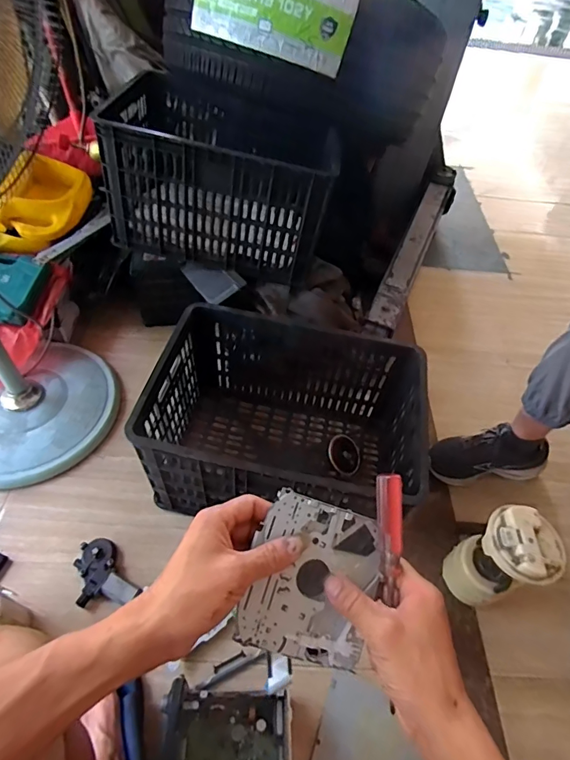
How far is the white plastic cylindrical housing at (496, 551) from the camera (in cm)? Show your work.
Opposite edges: (442, 575), (561, 538)
True size ≈ 21.7 cm
Apparent size = sqrt((561 - 442)^2 + (575 - 538)^2) = 125 px
Focal length ≈ 430 px
Distance from the camera = focal length * true size / apparent size = 430 * 21.7 / 125 = 74.6 cm
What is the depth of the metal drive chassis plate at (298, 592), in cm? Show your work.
Opposite edges: (330, 504), (291, 658)
True size ≈ 13.6 cm
Apparent size = sqrt((330 - 291)^2 + (658 - 504)^2) = 159 px
Distance from the camera = focal length * true size / apparent size = 430 * 13.6 / 159 = 36.8 cm
